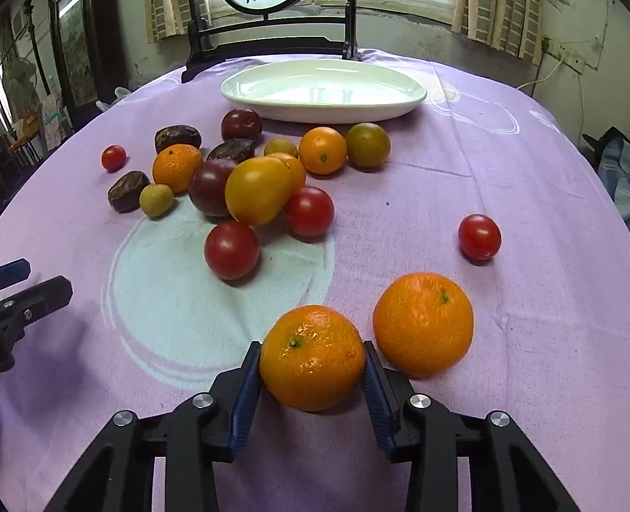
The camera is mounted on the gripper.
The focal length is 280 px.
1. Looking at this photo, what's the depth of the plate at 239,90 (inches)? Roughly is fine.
12 in
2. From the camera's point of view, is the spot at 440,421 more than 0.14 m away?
no
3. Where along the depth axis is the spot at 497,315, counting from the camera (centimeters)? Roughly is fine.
13 cm
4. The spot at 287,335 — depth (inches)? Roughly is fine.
4 in
